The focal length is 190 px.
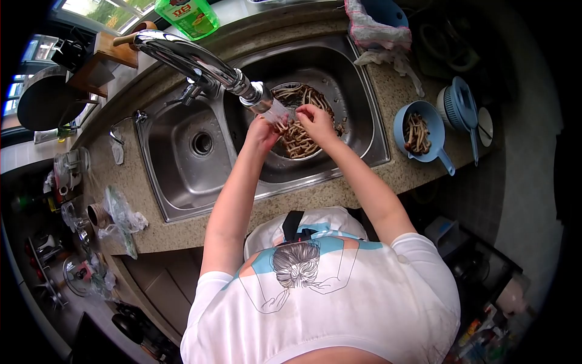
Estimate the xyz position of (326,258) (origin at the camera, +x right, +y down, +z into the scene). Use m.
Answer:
(0.054, 0.104, 0.221)

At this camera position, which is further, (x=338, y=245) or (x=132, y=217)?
(x=132, y=217)

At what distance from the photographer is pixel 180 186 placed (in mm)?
682

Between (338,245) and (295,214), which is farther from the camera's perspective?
(295,214)

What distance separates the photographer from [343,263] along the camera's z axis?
0.209m

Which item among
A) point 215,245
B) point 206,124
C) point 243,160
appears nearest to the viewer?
point 215,245

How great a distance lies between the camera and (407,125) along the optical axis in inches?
17.50

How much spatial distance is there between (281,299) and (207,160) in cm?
62.0

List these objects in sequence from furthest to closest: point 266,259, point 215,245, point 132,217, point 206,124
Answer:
point 206,124, point 132,217, point 215,245, point 266,259

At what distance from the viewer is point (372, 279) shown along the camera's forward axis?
18.0 centimetres

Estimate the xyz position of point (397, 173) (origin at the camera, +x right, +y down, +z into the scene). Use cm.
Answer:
(34.0, -1.4, 49.1)

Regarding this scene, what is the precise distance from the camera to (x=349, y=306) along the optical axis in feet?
0.535

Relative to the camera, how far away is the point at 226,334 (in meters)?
0.148

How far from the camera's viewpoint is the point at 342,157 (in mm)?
378

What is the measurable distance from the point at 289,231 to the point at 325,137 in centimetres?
21.2

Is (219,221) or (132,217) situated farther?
(132,217)

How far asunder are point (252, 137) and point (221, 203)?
15.9cm

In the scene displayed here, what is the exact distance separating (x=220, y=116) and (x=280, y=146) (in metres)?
0.212

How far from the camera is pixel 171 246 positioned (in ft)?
1.849

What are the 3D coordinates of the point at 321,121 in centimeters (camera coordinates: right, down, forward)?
(8.2, -12.6, 39.5)

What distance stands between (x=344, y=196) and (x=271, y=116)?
0.965 feet

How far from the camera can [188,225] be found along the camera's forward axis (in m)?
0.547

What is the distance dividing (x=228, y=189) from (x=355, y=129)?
1.737ft
